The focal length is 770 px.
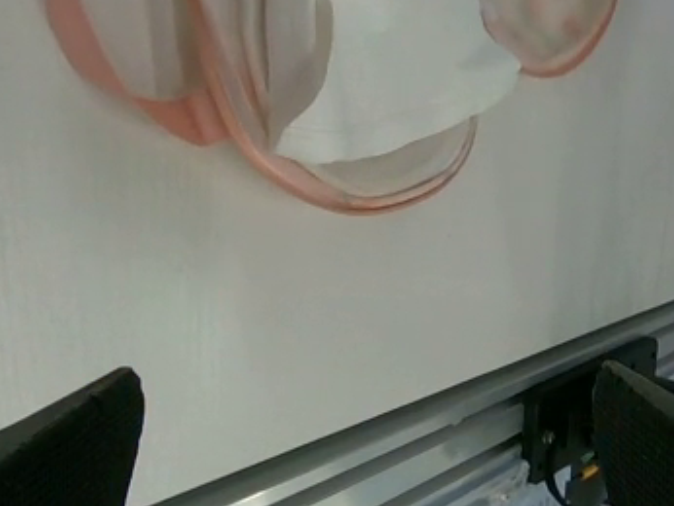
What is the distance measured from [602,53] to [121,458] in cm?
48.3

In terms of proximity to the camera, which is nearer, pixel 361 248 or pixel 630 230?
pixel 361 248

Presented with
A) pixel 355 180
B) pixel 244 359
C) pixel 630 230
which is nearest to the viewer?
pixel 244 359

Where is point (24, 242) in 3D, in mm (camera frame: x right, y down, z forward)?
(-106, -3, 263)

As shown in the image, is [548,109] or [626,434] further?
[548,109]

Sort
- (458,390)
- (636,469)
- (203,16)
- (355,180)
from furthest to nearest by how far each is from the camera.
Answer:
(458,390) → (355,180) → (203,16) → (636,469)

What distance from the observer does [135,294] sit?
29.5 cm

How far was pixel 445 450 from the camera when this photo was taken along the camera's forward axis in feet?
1.49

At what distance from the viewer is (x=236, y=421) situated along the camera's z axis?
13.29 inches

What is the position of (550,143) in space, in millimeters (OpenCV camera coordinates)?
(139, -72, 495)

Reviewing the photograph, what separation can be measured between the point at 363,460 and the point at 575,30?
308 millimetres

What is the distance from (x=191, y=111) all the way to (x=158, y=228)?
4.7 cm

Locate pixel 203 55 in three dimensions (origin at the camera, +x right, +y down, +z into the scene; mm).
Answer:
(-49, -73, 289)

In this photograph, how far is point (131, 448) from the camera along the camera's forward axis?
0.14 m

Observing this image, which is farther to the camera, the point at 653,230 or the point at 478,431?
the point at 653,230

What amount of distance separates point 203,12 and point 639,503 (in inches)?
9.06

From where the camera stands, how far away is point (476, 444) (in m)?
0.48

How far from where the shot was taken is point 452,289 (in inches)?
17.31

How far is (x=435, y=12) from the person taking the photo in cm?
32.6

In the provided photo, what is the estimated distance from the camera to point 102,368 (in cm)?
28.9

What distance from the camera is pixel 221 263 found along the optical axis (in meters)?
0.32

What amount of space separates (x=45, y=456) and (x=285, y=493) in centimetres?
27.3

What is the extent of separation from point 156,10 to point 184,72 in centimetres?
2.4
